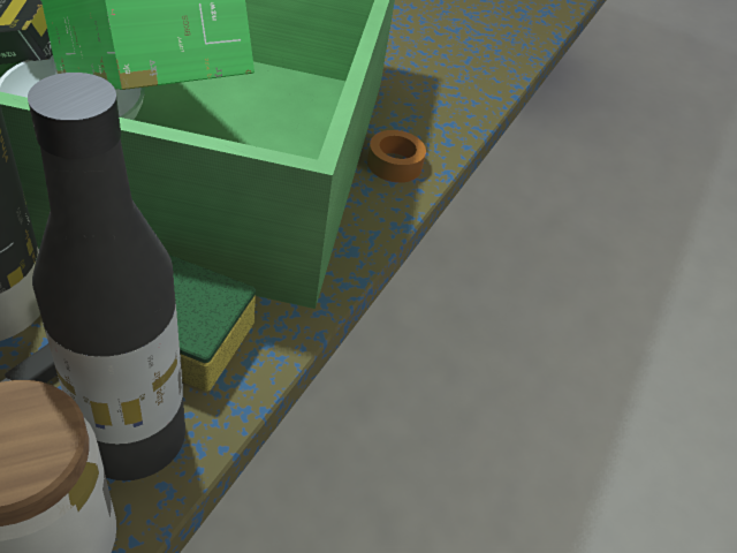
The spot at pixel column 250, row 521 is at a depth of 1.074 m.
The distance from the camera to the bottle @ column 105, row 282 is 0.305 m.
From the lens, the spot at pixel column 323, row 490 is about 1.122 m away.
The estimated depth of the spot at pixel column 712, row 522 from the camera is 1.176 m.
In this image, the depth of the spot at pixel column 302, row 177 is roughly 0.435 m.
